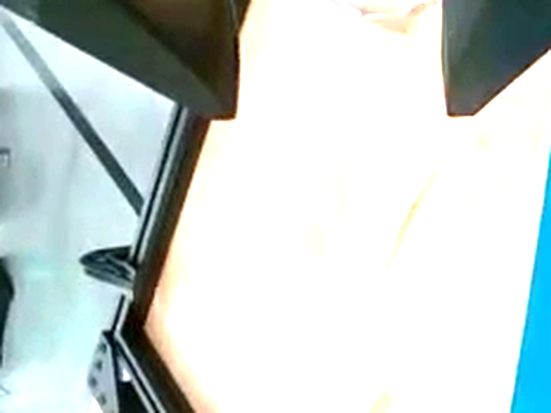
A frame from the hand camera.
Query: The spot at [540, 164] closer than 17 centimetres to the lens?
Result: no
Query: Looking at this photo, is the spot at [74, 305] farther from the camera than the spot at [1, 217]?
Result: no
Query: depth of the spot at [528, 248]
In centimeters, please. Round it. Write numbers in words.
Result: thirty-four centimetres
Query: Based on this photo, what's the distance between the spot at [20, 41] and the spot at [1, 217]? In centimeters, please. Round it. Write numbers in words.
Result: seventy-eight centimetres
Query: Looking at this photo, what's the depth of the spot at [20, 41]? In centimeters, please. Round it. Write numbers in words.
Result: three hundred twenty-four centimetres
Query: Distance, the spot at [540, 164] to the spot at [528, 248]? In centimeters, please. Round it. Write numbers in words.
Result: four centimetres
